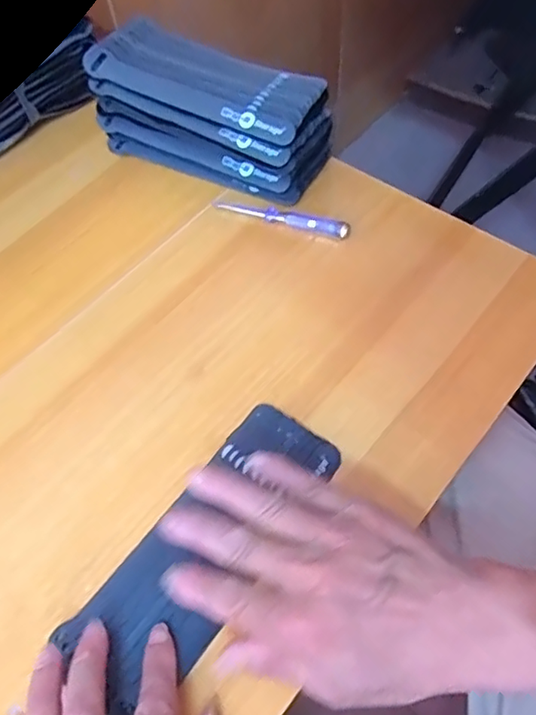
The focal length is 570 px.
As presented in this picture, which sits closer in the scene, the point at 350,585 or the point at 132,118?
the point at 350,585

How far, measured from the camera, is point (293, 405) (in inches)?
15.91

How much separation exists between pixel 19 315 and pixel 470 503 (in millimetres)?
426

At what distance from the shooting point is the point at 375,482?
14.72 inches

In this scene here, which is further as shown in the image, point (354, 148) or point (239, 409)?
point (354, 148)

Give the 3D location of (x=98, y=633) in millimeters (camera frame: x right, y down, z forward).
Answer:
(-92, 150, 312)

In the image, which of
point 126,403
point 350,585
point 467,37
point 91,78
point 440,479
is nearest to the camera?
point 350,585

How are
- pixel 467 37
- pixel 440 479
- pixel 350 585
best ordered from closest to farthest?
pixel 350 585, pixel 440 479, pixel 467 37

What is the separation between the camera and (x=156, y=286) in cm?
46.4

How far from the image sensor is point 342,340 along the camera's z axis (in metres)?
0.433

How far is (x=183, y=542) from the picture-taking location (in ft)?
1.010

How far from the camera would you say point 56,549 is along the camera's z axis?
0.370 metres

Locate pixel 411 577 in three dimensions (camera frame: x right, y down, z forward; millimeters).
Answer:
(69, 106, 276)

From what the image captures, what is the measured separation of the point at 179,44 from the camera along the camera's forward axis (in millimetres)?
501

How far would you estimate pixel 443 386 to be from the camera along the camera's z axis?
41.4 cm

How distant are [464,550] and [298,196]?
312 millimetres

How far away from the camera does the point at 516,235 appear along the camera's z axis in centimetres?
116.1

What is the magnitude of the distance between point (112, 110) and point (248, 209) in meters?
0.154

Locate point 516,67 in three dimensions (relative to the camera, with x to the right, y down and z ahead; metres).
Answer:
(0.582, -0.681, 1.348)

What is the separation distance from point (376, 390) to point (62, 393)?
0.229 m

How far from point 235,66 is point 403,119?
36.08 inches

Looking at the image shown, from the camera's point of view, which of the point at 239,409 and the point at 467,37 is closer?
the point at 239,409

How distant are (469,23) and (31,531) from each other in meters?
1.437
